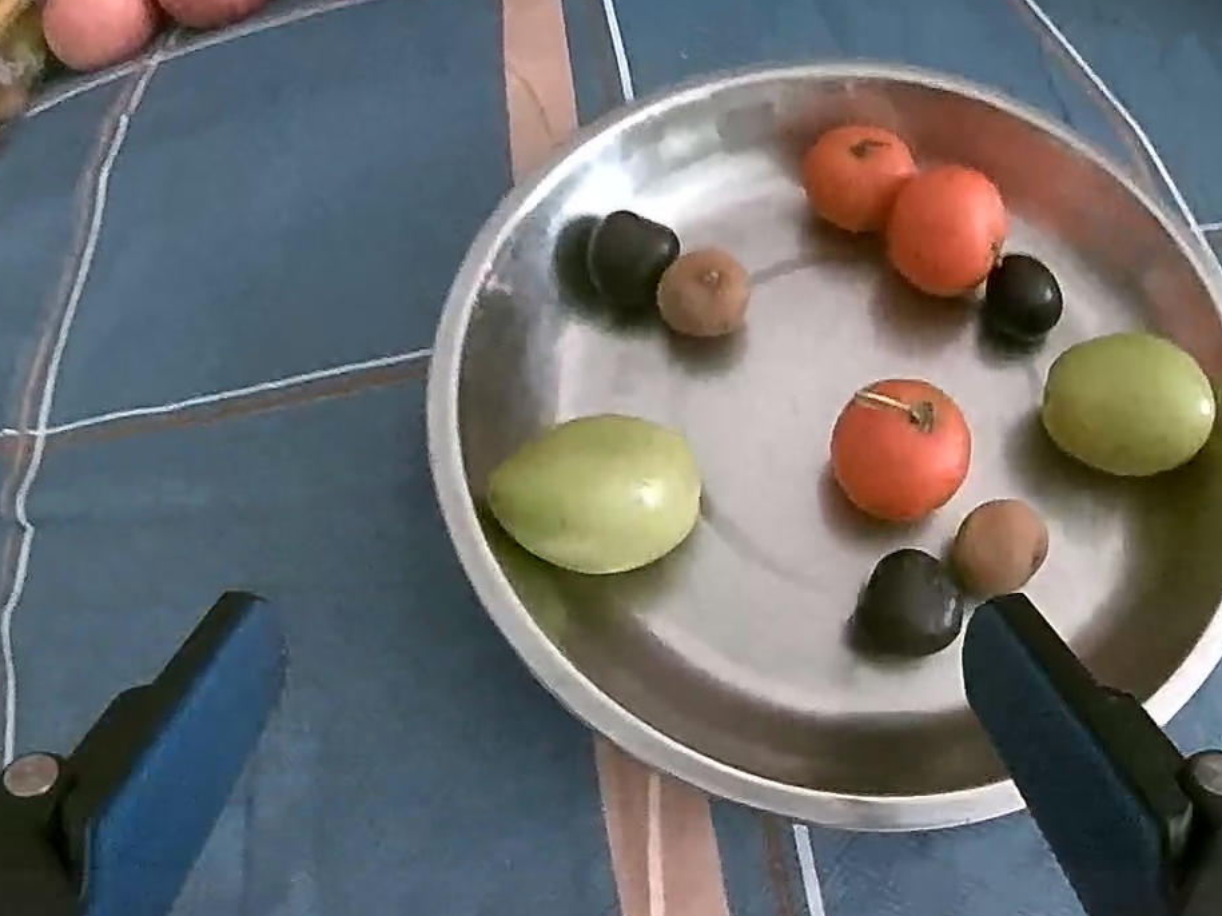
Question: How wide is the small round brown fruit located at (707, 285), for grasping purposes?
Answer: The true width of the small round brown fruit located at (707, 285) is 26 mm.

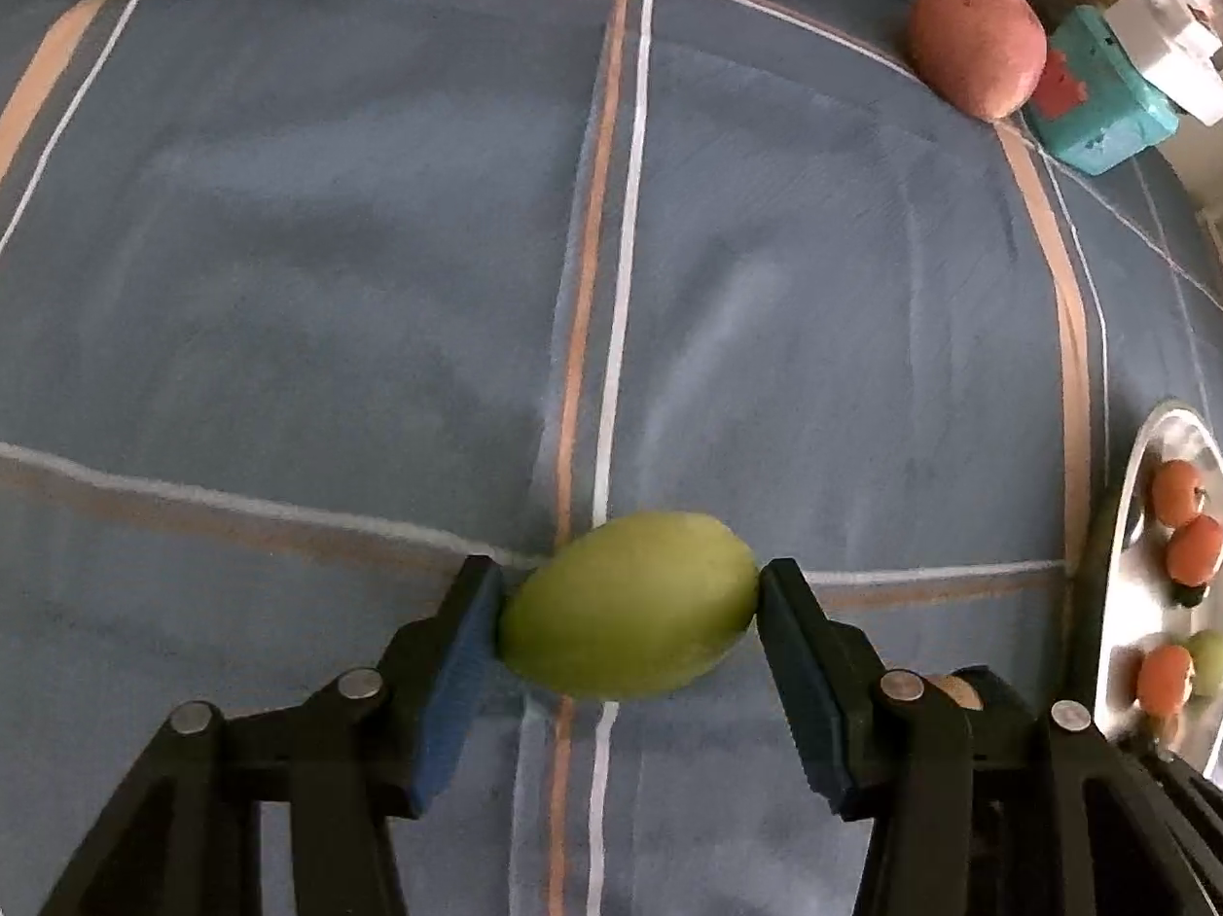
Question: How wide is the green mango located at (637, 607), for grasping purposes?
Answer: The true width of the green mango located at (637, 607) is 48 mm.

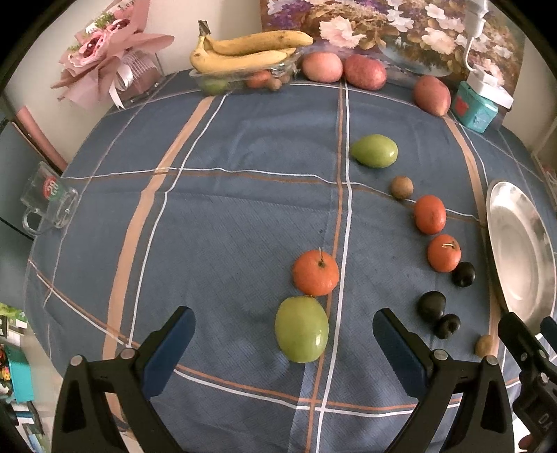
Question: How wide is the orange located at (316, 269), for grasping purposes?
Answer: The true width of the orange located at (316, 269) is 35 mm.

